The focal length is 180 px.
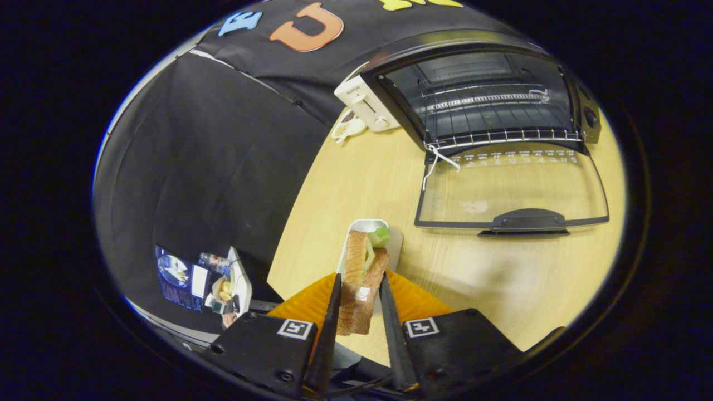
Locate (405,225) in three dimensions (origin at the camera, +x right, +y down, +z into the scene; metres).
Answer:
(0.063, 0.037, 0.253)

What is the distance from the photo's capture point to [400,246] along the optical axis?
0.230 meters

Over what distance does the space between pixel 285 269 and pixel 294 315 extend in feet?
1.165

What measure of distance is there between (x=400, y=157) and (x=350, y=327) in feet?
1.044

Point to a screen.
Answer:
(180,277)

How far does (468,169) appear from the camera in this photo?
0.228 metres

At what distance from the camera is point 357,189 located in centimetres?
36.2

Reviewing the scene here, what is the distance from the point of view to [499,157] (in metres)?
0.198

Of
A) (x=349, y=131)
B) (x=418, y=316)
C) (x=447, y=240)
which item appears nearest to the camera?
(x=418, y=316)

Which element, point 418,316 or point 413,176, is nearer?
point 418,316

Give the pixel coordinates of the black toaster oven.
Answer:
(479,94)

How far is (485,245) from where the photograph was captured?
167 mm

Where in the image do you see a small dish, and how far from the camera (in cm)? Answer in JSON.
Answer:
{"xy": [347, 127], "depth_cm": 47.4}

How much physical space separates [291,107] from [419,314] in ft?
3.129

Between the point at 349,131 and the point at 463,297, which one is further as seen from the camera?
the point at 349,131

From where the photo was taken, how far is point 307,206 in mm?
458

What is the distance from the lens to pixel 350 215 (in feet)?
1.104

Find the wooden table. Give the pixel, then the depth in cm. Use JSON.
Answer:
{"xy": [501, 278], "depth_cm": 13.2}

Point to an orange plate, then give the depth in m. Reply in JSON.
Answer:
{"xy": [415, 301], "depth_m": 0.086}

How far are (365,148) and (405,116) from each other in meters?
0.222

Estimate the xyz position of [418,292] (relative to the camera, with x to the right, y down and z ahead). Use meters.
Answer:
(0.036, 0.065, 0.097)

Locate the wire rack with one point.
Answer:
[496,136]

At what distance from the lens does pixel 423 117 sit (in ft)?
0.732
